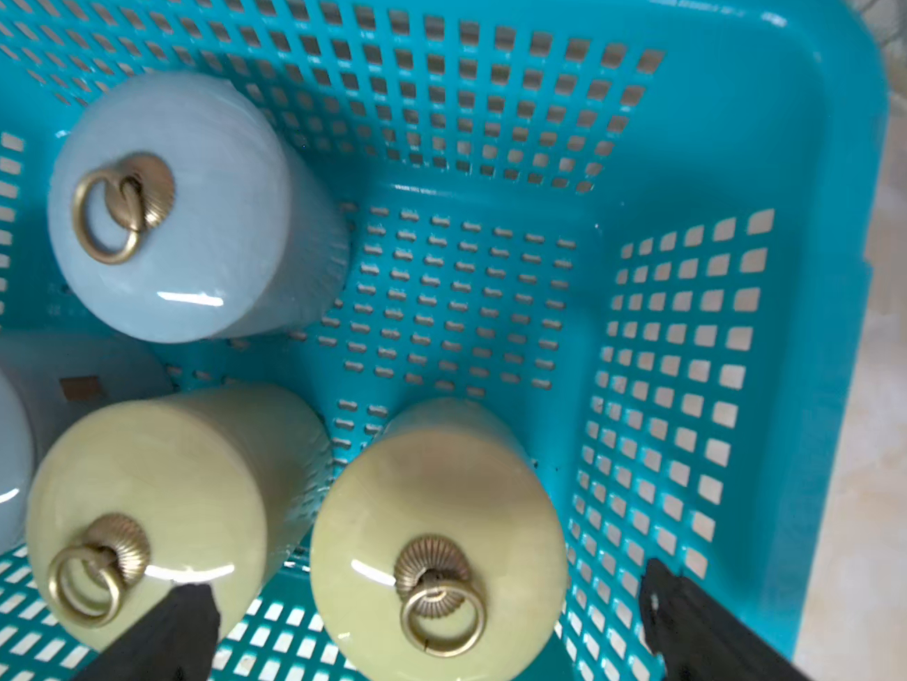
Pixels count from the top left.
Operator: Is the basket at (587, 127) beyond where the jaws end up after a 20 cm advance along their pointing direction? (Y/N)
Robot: N.
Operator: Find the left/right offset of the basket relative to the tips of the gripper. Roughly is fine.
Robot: 6 cm right.
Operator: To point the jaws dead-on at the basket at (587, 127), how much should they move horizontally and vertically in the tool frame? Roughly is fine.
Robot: 6 cm right and 8 cm up.
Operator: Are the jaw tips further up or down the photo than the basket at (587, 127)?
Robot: Down.
